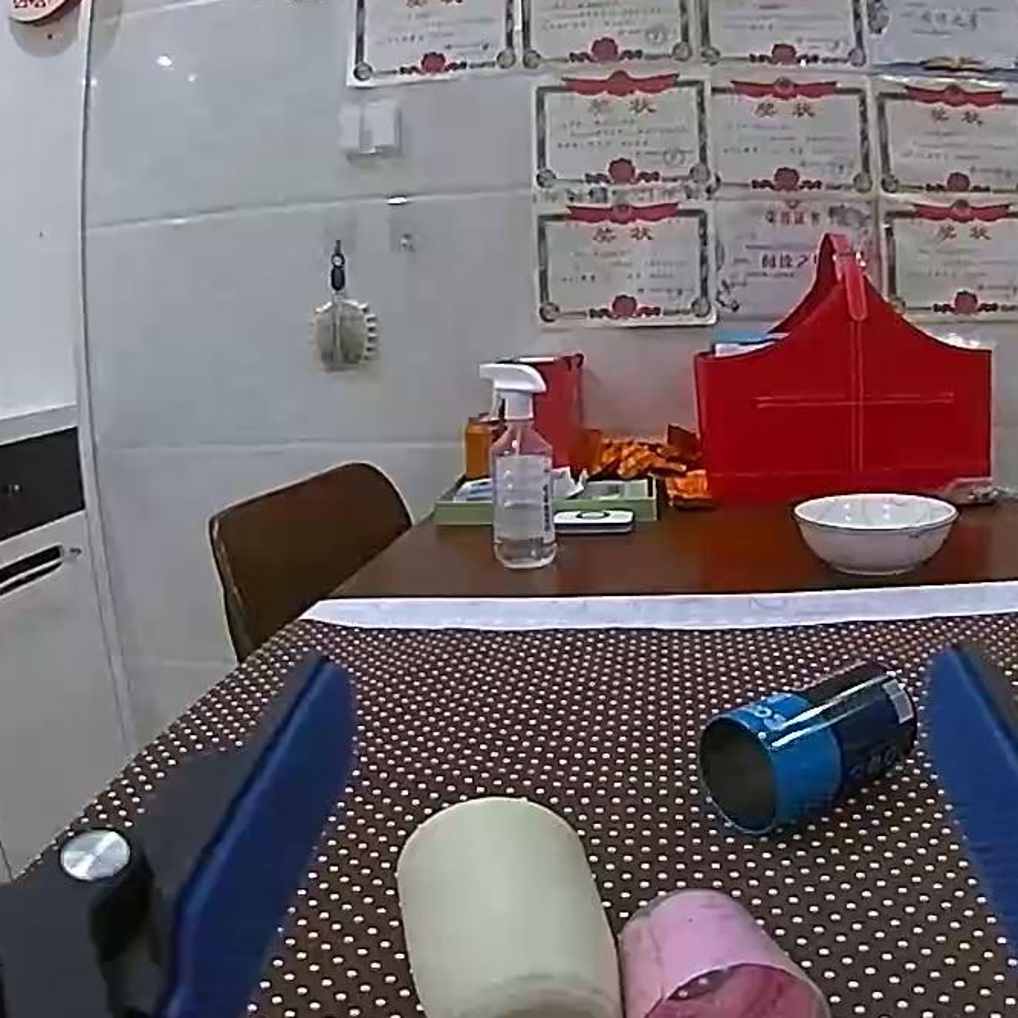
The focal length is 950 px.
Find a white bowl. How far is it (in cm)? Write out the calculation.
Location: (859, 531)
Opposite edges: (801, 534), (946, 534)
Span in the image = 946 - 801 = 145 px
True span ≈ 14.9 cm
Depth = focal length · true span / span in the image = 950 · 14.9 / 145 = 97.6 cm
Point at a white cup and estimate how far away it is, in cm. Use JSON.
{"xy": [512, 951], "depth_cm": 27.0}
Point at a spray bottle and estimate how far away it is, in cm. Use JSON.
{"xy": [520, 454], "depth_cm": 101.5}
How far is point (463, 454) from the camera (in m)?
1.502
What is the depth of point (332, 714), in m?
0.114
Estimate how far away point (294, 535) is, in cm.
102.3
